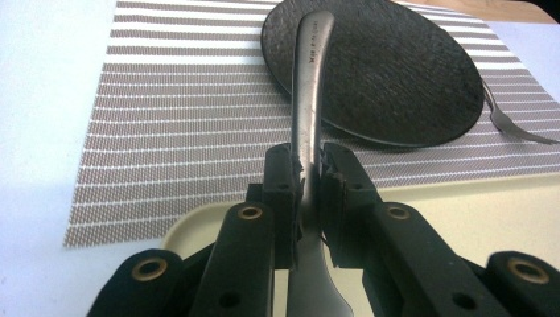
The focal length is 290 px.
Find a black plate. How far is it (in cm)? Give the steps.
Pixel: (403, 93)
Edges: (266, 22), (479, 114)
Span in the image = √((479 - 266)² + (114 - 22)²) = 232 px
Actual span ≈ 20.2 cm
Depth = focal length · actual span / span in the image = 290 · 20.2 / 232 = 25.2 cm
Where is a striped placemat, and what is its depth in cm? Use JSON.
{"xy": [192, 112], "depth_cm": 22.0}
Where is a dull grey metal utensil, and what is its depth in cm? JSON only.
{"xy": [316, 300], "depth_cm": 8.1}
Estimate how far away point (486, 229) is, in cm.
20.5
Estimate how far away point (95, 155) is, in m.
0.187
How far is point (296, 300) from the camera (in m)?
0.082
